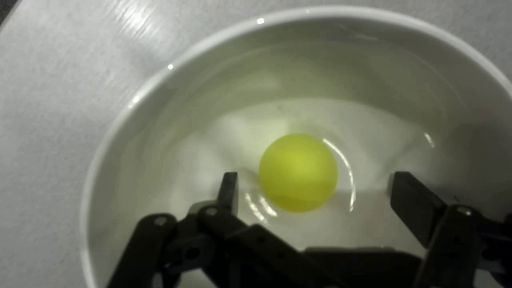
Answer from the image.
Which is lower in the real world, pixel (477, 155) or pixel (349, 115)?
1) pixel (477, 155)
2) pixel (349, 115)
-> 2)
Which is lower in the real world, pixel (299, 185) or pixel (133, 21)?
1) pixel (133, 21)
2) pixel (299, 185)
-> 1)
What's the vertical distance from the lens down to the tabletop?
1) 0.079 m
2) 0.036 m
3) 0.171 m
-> 3)
